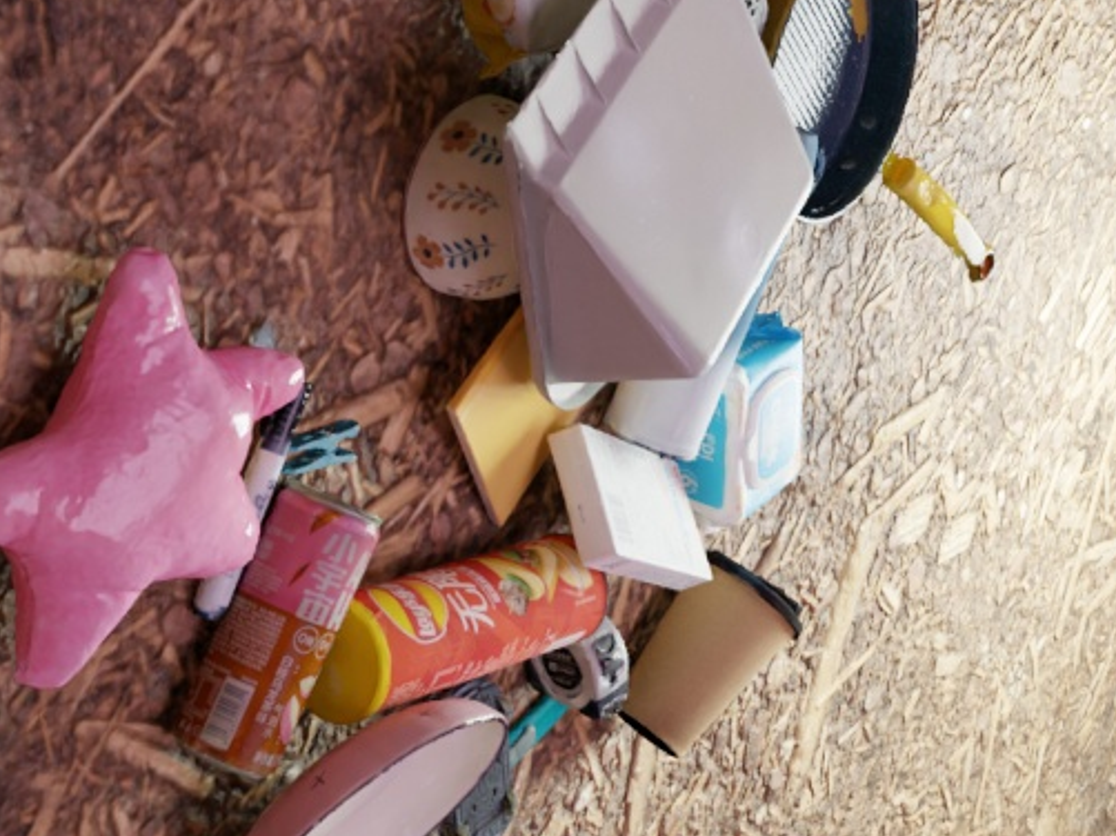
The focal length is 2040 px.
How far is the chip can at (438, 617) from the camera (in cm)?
117.1
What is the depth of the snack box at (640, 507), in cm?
127.5
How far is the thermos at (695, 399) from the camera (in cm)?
127.3
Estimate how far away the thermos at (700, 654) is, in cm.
141.5
